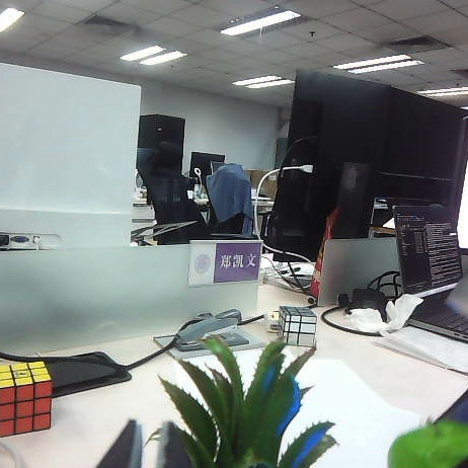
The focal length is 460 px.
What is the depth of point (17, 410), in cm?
49.8
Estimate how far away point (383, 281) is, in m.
1.200
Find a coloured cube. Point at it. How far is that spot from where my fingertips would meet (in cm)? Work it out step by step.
Where the fingertips would meet: at (151, 428), depth: about 9.5 cm
Coloured cube: at (23, 384), depth: about 49.9 cm
Ahead = object depth - fingertip depth = 49.9 - 9.5 = 40.4 cm
Right of the fingertips: about -17.7 cm
Down from the fingertips: about 11.3 cm
Distance = sqrt(ahead^2 + right^2 + down^2) = sqrt(40.4^2 + (-17.7)^2 + 11.3^2) = 45.5 cm
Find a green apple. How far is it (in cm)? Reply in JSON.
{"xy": [422, 456], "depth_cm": 31.0}
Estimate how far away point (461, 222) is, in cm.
127.7
